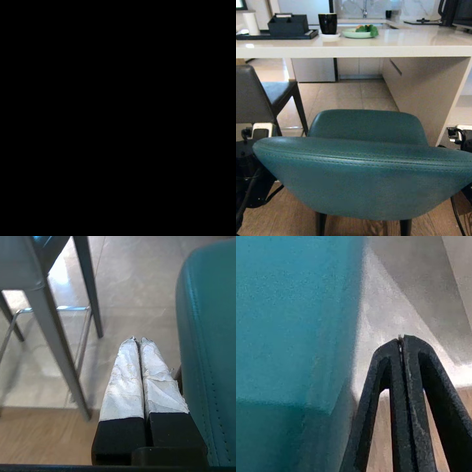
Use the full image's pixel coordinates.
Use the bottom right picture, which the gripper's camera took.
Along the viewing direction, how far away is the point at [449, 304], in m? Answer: 0.883
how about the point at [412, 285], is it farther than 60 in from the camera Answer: nope
